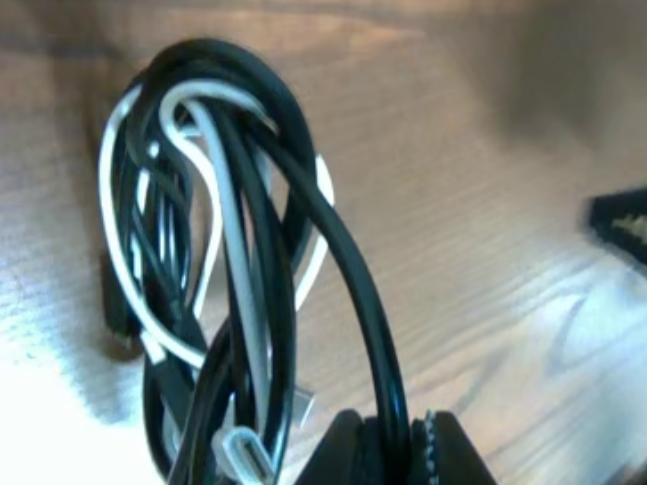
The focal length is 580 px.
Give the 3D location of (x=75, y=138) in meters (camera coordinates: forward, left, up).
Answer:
(0.194, 0.077, 0.033)

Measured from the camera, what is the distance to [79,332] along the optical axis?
203 millimetres

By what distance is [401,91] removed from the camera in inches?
10.31

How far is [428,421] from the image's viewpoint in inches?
3.45

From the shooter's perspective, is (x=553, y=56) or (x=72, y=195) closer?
(x=72, y=195)

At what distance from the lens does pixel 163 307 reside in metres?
0.185

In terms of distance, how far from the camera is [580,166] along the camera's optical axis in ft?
1.137

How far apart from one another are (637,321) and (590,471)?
0.118 m

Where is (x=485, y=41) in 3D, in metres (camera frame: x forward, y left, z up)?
(0.285, -0.083, 0.102)

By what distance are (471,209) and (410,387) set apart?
97 millimetres

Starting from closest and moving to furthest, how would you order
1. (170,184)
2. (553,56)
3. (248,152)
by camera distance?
1. (248,152)
2. (170,184)
3. (553,56)

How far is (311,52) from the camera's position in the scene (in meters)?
0.234

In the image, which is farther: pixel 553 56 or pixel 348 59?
pixel 553 56

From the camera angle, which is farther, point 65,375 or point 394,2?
point 394,2

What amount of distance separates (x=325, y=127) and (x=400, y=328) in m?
0.105

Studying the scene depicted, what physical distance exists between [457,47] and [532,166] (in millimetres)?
87

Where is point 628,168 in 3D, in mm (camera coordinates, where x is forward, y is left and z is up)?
(378, -212, 51)

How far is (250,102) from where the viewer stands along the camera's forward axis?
0.121 m

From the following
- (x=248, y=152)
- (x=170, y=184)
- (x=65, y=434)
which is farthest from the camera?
(x=65, y=434)

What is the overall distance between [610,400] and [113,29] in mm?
401

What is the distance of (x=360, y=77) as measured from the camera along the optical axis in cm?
24.8

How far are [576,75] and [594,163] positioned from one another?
5.9 centimetres

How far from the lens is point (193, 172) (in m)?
0.213
